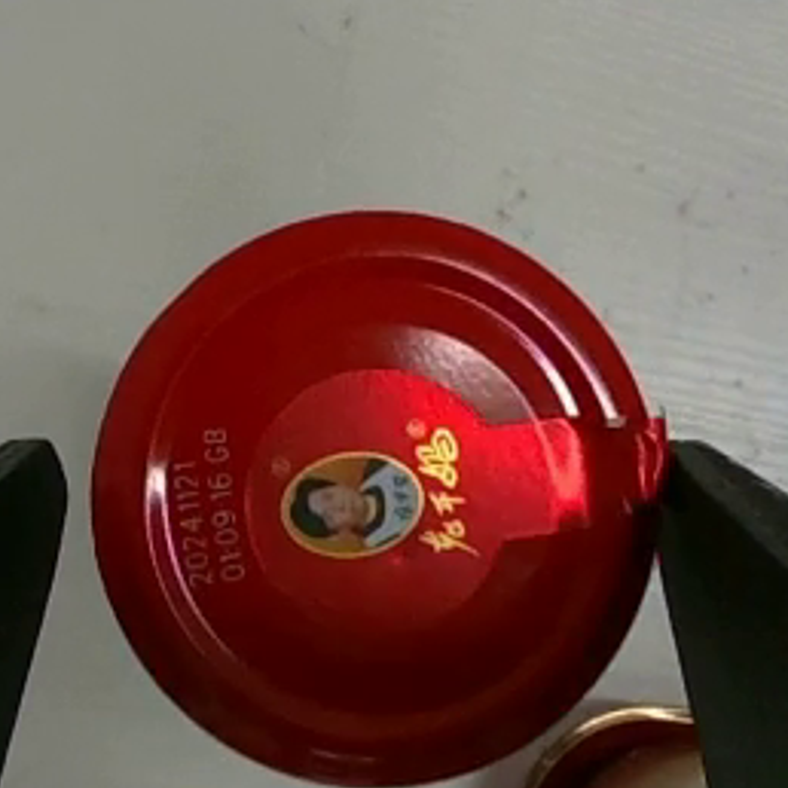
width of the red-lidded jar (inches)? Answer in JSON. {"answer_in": 2.6}
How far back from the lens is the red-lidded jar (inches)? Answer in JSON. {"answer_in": 5.3}
